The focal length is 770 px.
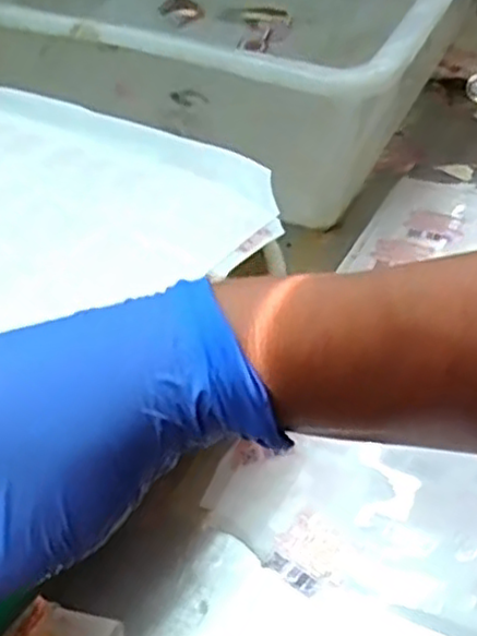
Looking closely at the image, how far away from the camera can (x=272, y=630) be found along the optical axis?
0.39 meters

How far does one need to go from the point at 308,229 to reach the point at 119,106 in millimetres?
173

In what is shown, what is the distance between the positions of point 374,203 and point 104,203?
290 millimetres

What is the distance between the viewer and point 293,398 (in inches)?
7.64

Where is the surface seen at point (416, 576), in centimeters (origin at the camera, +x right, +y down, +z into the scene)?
(9.4, 13.7, 39.6)

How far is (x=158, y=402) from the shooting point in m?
0.18

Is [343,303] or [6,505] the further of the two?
[343,303]

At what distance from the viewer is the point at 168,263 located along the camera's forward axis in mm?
406

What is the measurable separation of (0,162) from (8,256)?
8.8 cm

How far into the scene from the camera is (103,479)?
0.18 m

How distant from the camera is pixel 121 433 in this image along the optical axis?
0.18 metres

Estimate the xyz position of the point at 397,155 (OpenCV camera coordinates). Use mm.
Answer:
(145, -146, 715)

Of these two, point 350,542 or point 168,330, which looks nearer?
point 168,330

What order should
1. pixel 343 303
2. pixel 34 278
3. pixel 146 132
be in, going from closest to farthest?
pixel 343 303
pixel 34 278
pixel 146 132

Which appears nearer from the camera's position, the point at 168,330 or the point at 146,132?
the point at 168,330

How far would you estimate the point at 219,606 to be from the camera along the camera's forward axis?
0.40 m

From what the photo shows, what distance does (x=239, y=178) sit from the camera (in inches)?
17.86

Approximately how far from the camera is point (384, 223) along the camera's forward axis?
62.8cm

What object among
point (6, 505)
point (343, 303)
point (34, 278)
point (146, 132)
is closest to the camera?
point (6, 505)

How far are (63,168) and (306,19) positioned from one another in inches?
13.88

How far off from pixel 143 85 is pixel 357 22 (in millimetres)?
211

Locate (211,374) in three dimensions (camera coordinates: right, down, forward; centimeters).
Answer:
(-0.7, 1.4, 18.4)

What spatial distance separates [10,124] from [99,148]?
70 mm
